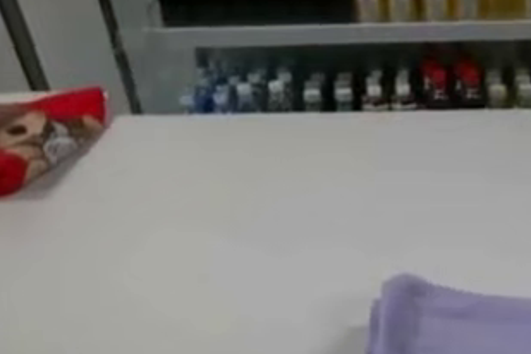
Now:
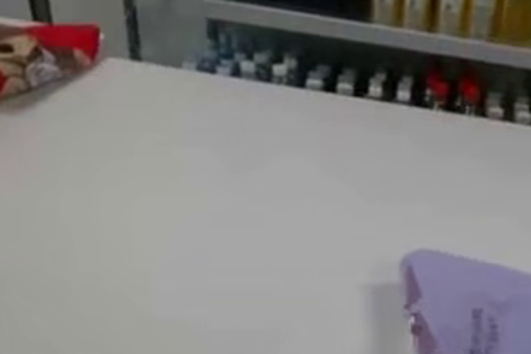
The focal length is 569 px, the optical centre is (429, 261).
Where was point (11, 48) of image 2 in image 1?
[24, 129]
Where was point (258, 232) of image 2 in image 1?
[306, 280]
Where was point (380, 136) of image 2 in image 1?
[401, 151]
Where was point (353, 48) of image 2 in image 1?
[344, 51]
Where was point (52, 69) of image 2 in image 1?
[67, 143]
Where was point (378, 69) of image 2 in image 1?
[373, 66]
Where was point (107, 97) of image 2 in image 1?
[124, 160]
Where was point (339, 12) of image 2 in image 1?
[325, 18]
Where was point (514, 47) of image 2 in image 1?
[506, 20]
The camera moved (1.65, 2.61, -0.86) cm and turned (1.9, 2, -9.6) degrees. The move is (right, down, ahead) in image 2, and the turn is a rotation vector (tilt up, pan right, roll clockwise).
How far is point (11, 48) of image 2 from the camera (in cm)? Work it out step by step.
Same point in image 1: (24, 129)
Lens distortion: too large to triangulate
Depth by eye ≈ 47.0 cm
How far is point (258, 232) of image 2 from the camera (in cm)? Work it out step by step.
Same point in image 1: (306, 280)
Lens distortion: small
Without the rotation = (306, 280) rotated by (-1.9, -2, 9.6) degrees = (282, 276)
Parallax in y = 276 − 232 = 44 px
Pixels from centre = 276 − 261 = 15 px
Depth = (focal length × move down − pixels from centre × move ahead) ÷ parallax = (569 × 2.61 − 15 × (-0.86)) ÷ 44 = (1485.09 − (-12.9)) ÷ 44 = 1497.99 ÷ 44 = 34.0 cm
